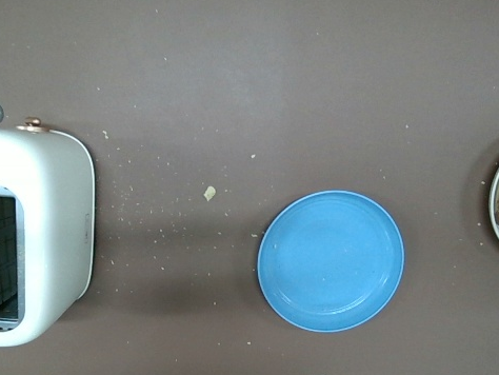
Does the toaster fall inside the right half of the frame?
A) yes
B) no
-> B
If this image were projected onto a see-through screen, is the toaster on the right or left for viewers behind the screen?
A) right
B) left
-> A
If the blue plate @ (332, 249) were nudged away from the picture's centre line, which way would it travel, left or right?
A) left
B) right
-> B
